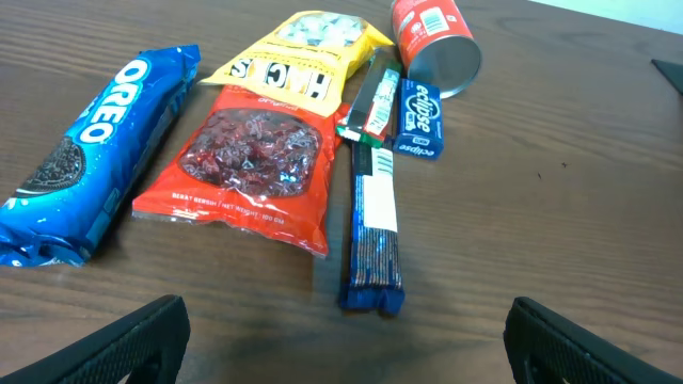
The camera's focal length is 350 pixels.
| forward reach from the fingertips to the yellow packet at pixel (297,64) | 0.23 m |
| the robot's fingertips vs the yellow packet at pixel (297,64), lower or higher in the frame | lower |
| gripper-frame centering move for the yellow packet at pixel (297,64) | left 0.04 m, then up 0.04 m |
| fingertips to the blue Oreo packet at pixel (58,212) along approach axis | 0.08 m |
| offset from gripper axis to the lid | right 0.09 m, then up 0.04 m |
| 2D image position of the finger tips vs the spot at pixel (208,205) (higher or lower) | lower |
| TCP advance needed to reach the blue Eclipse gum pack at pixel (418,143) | 0.20 m |
